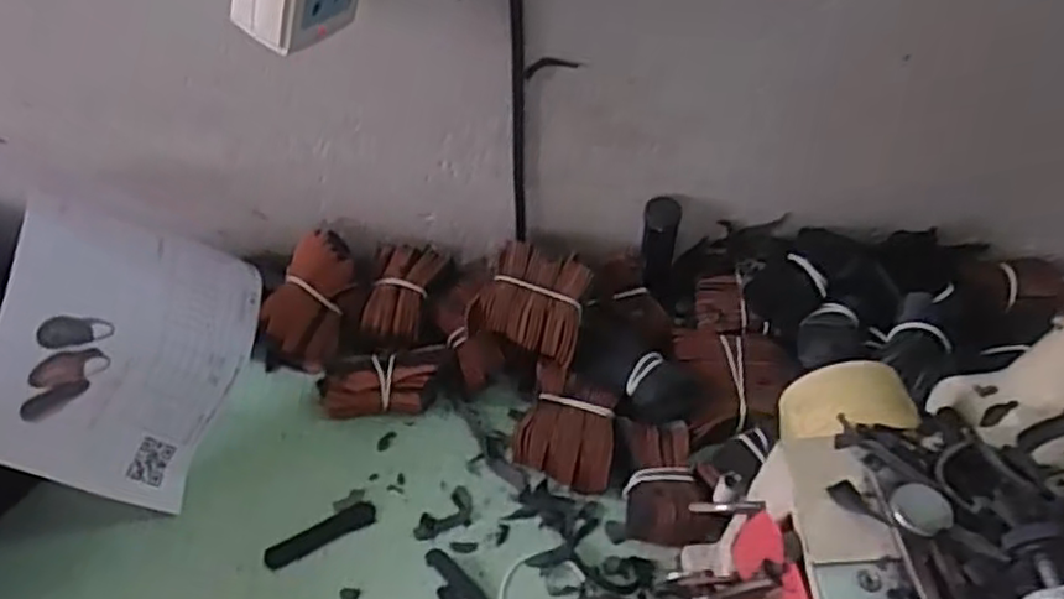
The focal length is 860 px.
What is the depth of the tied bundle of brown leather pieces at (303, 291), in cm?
57.2
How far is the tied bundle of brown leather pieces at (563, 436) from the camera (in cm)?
54.2
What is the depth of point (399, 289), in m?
0.570
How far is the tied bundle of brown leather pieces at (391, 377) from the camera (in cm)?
55.8
